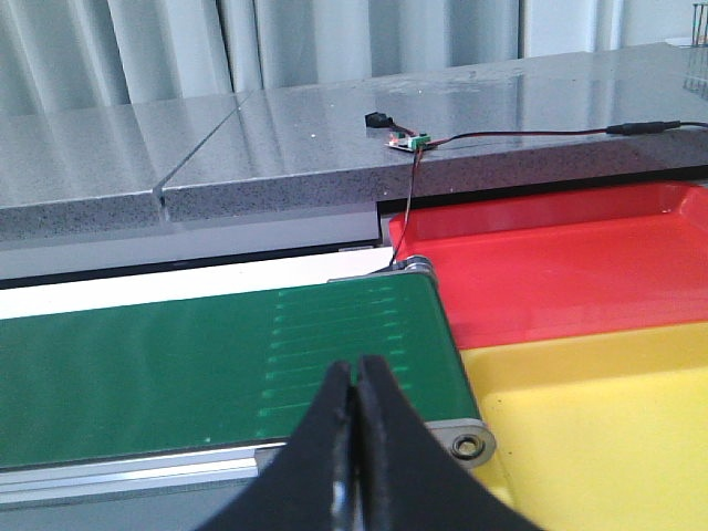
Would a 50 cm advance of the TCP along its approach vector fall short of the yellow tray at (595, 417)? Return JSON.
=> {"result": false}
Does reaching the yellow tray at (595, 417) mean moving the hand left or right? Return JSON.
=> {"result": "right"}
